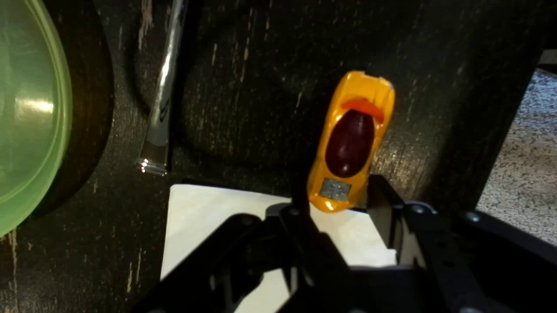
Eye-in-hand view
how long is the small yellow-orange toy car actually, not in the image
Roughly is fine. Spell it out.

Seven centimetres

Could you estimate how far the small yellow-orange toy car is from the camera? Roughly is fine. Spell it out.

Fourteen centimetres

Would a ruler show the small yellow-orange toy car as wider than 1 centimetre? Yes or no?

Yes

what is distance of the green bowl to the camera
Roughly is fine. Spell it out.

Sixteen centimetres

